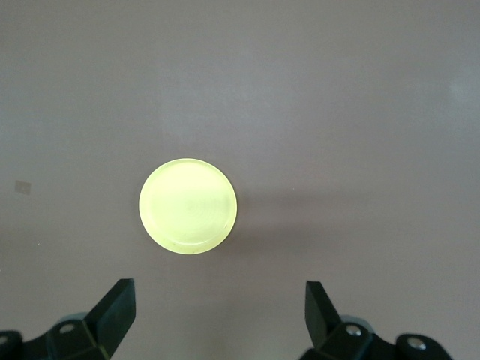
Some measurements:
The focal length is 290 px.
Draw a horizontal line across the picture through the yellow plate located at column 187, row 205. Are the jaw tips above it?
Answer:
No.
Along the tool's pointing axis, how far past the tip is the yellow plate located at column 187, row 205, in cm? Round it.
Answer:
About 40 centimeters.
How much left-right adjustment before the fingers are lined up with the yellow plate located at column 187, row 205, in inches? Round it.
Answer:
4 inches to the left to line up with the yellow plate located at column 187, row 205.
